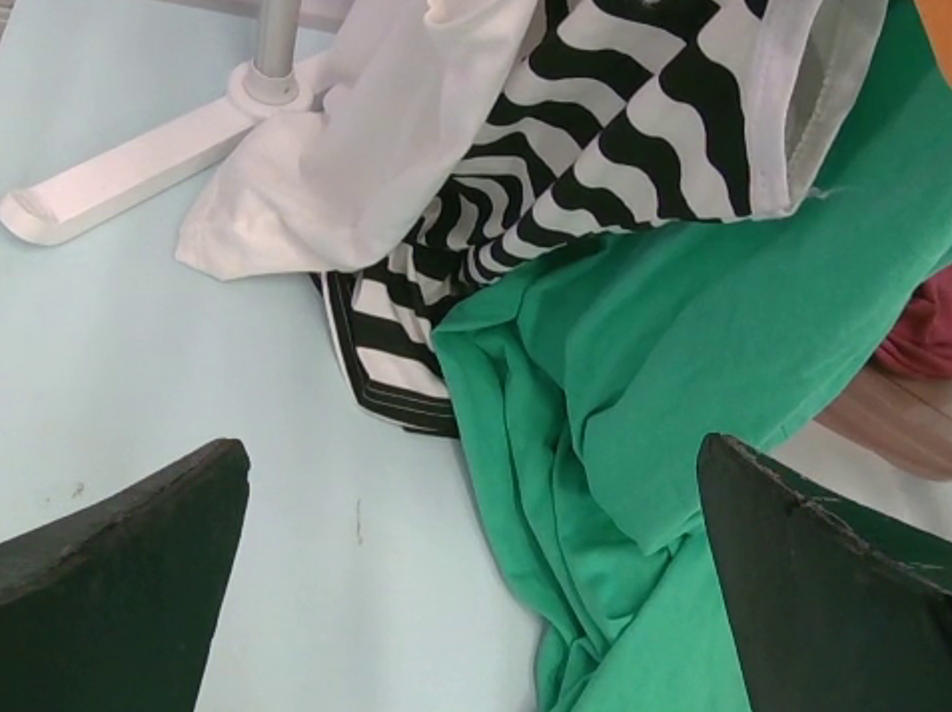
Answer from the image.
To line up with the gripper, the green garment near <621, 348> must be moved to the left in this image.
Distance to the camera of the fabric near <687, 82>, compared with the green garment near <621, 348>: closer.
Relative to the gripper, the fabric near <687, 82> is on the right.
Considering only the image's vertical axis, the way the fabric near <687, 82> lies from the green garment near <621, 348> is up.
